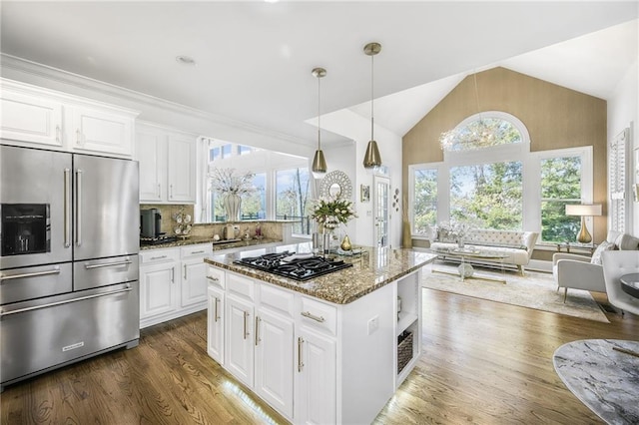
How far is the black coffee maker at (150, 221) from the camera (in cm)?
346.5
